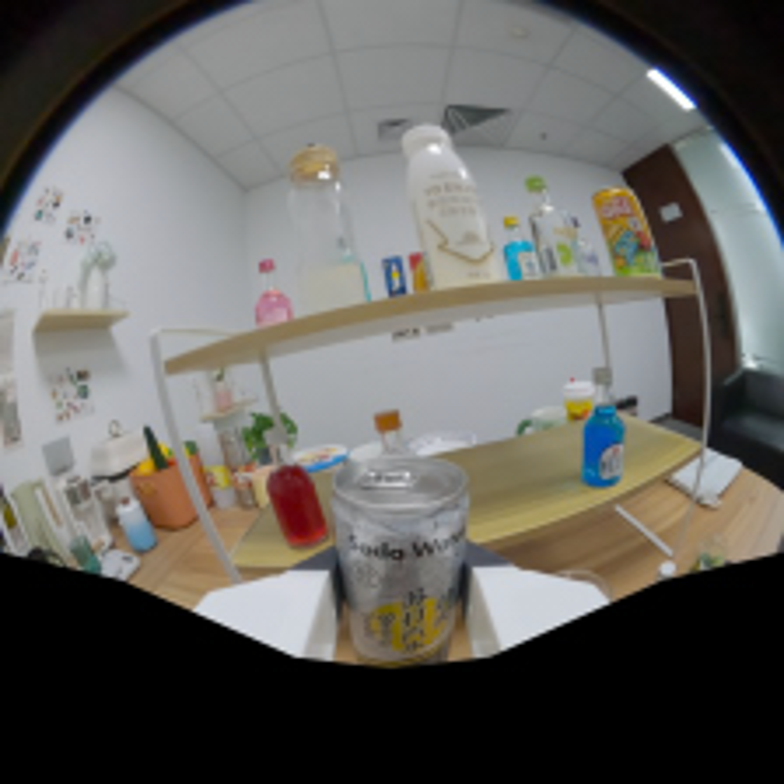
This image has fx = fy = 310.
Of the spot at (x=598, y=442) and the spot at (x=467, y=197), the spot at (x=598, y=442) is lower.
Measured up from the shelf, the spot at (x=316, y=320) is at 6.5 inches.
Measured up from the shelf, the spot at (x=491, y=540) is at 0.0 inches.
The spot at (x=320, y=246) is 8.5 inches above the shelf.
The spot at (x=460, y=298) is 6.4 inches above the shelf.
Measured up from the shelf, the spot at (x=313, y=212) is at 9.7 inches.
